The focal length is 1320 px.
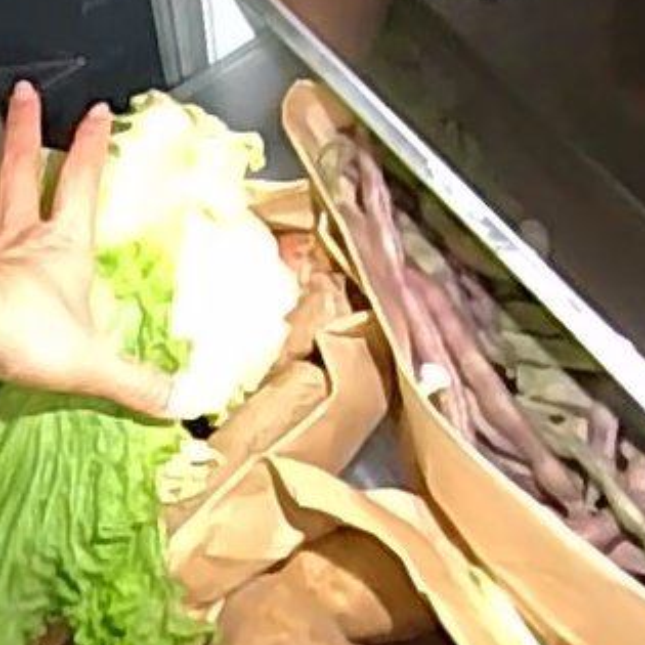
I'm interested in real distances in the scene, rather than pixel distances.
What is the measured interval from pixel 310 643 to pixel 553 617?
10.2 centimetres

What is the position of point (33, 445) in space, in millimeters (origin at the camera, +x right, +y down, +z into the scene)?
(-115, 49, 524)

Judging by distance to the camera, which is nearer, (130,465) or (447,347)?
(130,465)

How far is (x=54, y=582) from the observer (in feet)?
1.739

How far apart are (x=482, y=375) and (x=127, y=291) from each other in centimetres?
18.1

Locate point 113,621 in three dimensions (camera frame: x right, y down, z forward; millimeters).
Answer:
(-84, 119, 538)

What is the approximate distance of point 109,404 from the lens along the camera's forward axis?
1.727 feet

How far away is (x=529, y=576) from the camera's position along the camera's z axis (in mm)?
573

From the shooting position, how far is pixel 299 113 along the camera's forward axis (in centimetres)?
64.3

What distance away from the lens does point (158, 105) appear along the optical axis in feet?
1.860

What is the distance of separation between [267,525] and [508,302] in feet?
0.539

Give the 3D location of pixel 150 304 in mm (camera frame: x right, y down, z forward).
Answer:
(-71, -8, 543)

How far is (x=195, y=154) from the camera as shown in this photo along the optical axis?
1.902 feet

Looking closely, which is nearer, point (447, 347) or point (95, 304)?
point (95, 304)

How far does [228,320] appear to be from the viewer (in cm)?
60.3

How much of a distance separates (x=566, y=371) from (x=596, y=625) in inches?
4.89

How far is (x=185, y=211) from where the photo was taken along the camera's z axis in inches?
23.05

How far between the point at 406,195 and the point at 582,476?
0.177m

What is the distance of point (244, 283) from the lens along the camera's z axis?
607 millimetres

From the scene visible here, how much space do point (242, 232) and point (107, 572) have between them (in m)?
0.164
